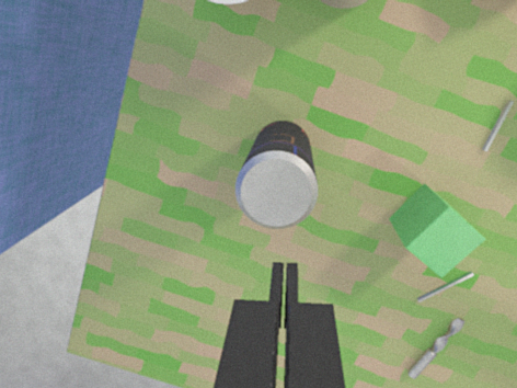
<question>Would you say the block is left or right of the gripper? Return JSON.</question>
<answer>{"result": "right"}</answer>
<question>how should the end effector move to reach the can, relative to itself
Answer in m. Return JSON. Use signs: + is left and up and forward.</question>
<answer>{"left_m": 0.006, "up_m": 0.011, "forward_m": 0.099}</answer>
<question>Shift the hand to face the drill bit @ (435, 349): how much over and up or down (m)? Return JSON. Use signs: + is left and up.</question>
<answer>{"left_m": -0.162, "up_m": -0.224}</answer>
<question>Looking at this frame, how far are the fingertips from the driver bit @ (446, 286) (m)? Return JSON.</question>
<answer>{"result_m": 0.314}</answer>
